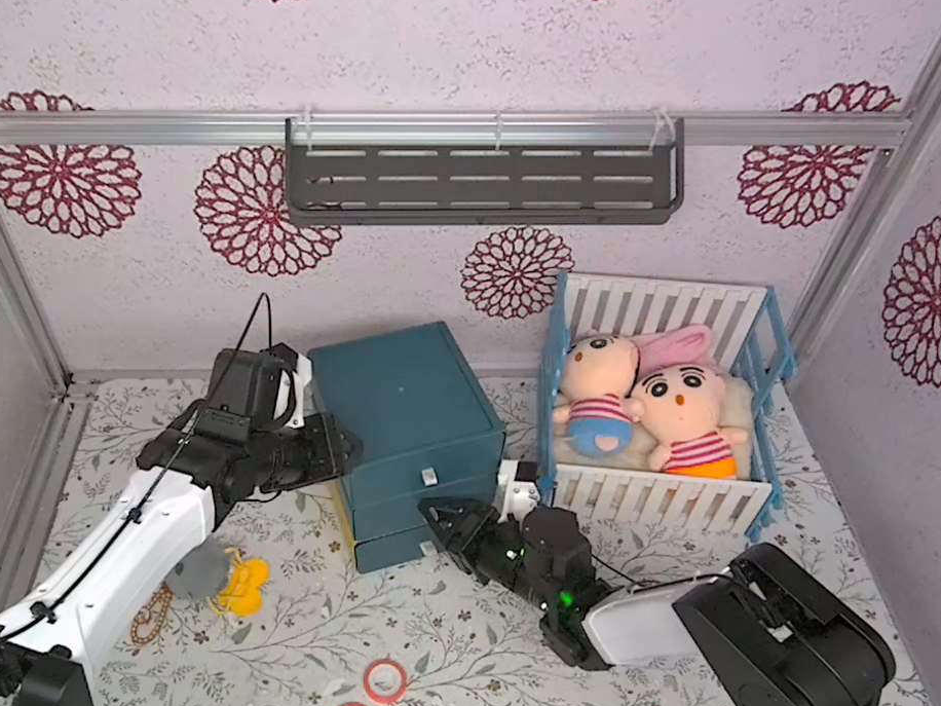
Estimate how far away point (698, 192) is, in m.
1.05
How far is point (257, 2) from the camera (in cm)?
85.2
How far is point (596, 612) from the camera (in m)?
0.72
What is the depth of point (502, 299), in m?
1.19
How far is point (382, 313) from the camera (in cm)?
121.0
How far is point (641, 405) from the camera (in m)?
1.02
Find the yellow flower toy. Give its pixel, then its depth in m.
(243, 595), 0.989 m
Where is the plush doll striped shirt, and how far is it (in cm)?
(677, 409), 100.1 cm
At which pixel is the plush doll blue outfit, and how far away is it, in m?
(601, 373), 1.051 m
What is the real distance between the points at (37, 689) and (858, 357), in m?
1.13
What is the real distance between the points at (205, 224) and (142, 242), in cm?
10.0
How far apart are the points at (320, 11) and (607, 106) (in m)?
0.37
